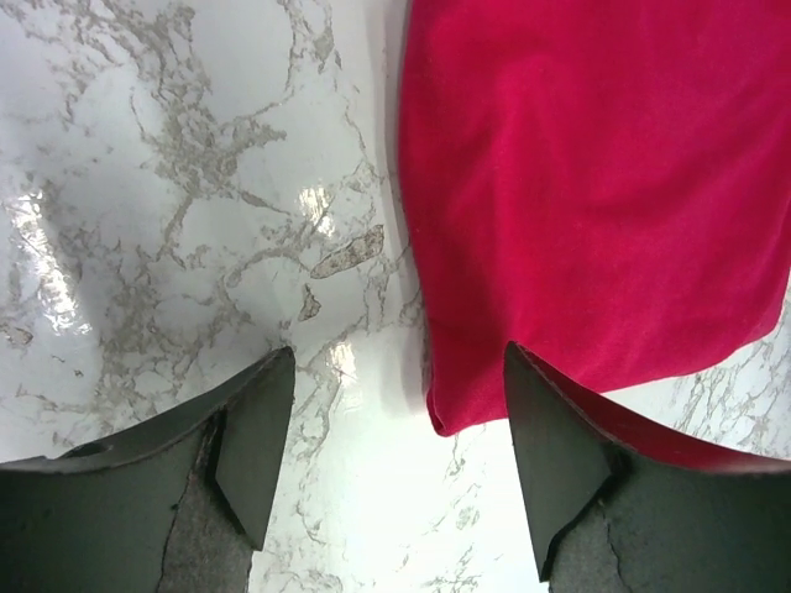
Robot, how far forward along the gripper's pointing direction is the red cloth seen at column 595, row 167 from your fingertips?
About 66 mm along the axis.

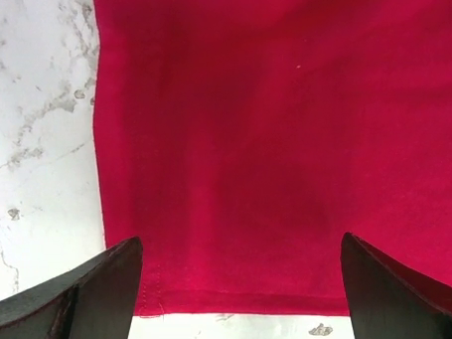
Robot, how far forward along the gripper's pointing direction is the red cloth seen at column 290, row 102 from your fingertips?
About 33 mm along the axis.

